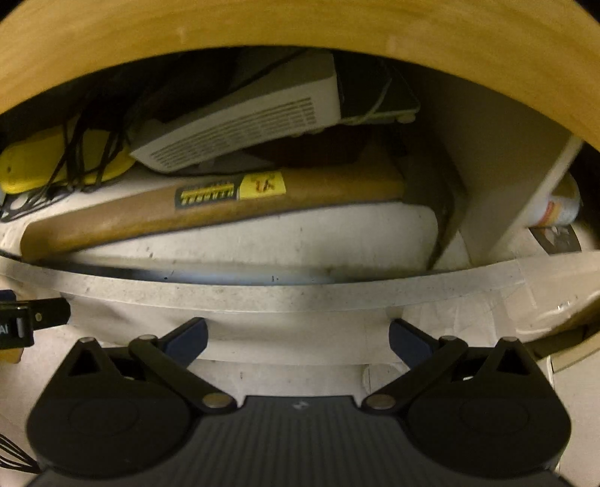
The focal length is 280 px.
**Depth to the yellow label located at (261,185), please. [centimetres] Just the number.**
15

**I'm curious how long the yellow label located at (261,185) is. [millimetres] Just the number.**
25

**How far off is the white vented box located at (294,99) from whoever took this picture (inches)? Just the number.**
5

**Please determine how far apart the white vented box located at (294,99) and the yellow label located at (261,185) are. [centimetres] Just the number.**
5

